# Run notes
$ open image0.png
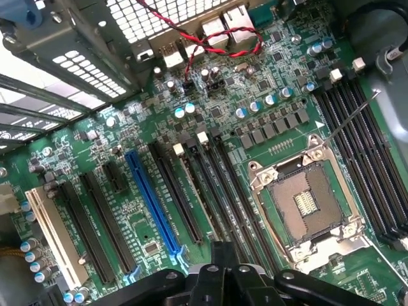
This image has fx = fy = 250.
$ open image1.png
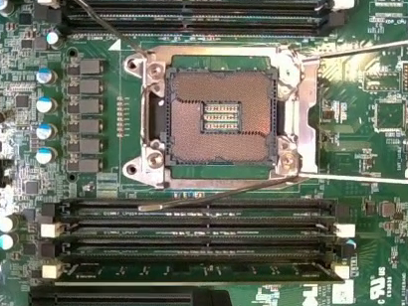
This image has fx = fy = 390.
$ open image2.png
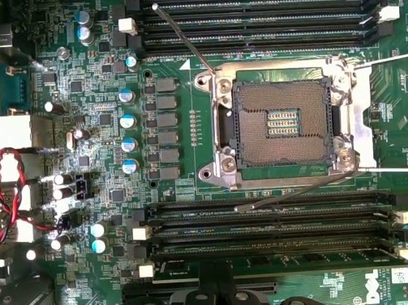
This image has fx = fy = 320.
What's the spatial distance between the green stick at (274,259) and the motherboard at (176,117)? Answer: About 3.9 inches apart.
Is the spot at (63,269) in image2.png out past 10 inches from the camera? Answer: No
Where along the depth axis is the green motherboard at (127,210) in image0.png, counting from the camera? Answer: It's roughly 8.3 inches from the lens.
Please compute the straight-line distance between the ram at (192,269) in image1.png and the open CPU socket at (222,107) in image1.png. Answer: approx 3.4 inches
